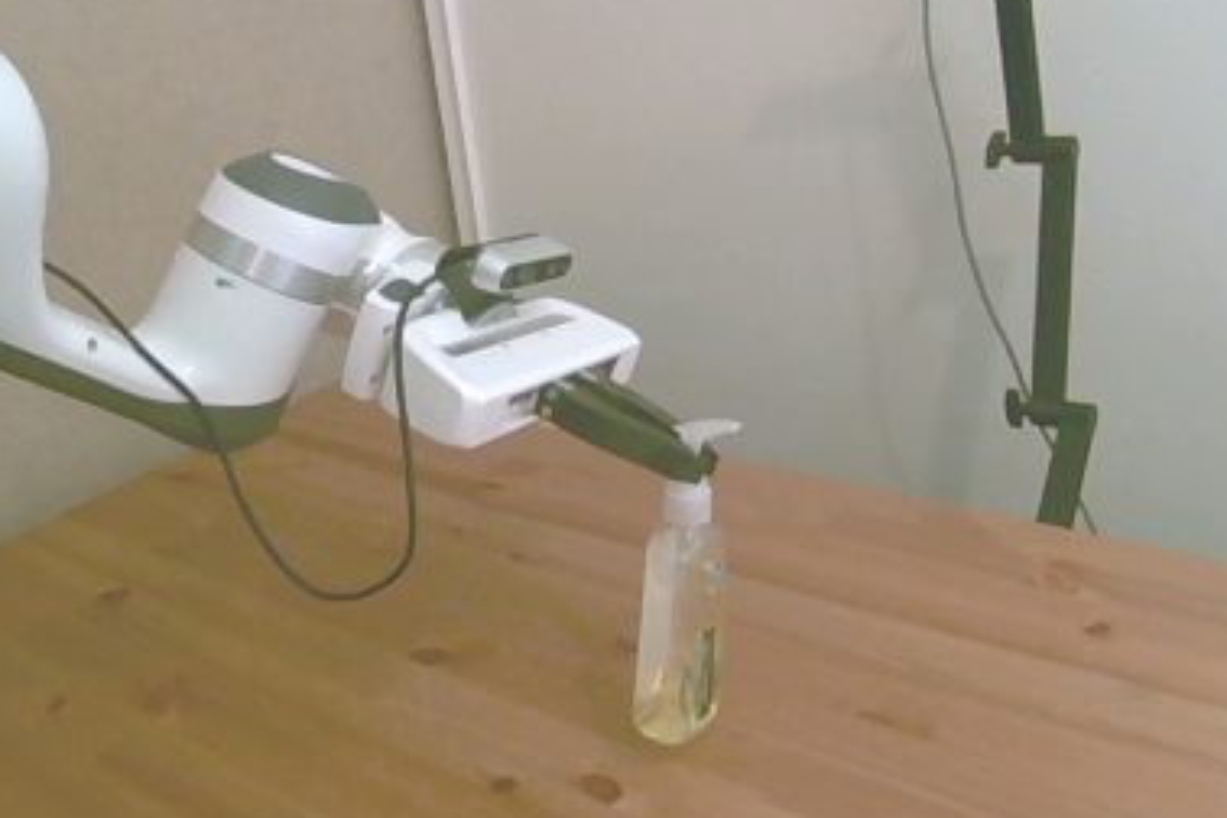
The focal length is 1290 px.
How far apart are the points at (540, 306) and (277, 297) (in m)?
0.19
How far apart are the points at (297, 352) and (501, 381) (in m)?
0.13
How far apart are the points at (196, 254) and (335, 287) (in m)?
0.08
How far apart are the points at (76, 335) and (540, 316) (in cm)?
29.3
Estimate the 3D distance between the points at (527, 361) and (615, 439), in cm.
6.8
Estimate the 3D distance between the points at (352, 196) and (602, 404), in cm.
19.2
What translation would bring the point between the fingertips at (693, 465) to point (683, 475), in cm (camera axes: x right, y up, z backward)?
-0.6, -0.5, 0.5
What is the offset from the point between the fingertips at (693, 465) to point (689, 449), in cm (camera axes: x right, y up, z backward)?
-0.3, 1.0, 0.7
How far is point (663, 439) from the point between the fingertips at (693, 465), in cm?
2.3
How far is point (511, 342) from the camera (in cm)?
77.4
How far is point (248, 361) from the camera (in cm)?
73.8
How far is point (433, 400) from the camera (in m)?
0.70
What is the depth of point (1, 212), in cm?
58.7
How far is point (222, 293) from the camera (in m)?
0.73
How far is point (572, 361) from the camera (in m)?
0.78
